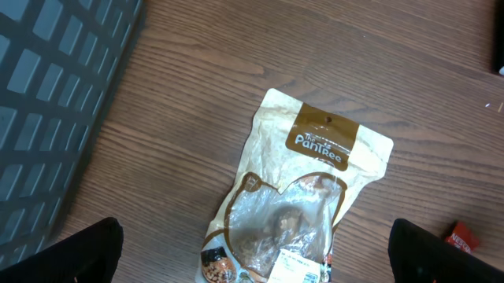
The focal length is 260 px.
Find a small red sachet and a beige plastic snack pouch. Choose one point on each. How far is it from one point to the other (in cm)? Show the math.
Small red sachet: at (461, 239), depth ≈ 29.4 cm
Beige plastic snack pouch: at (313, 156), depth ≈ 26.8 cm
Gap across the image ≈ 20.3 cm
Depth gap = 29.4 − 26.8 = 2.6 cm
Total distance = √(gap across the image² + depth gap²) = √(20.3² + 2.6²) = 20.5 cm
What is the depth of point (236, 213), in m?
0.278
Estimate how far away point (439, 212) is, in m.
0.298
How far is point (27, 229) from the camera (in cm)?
20.2
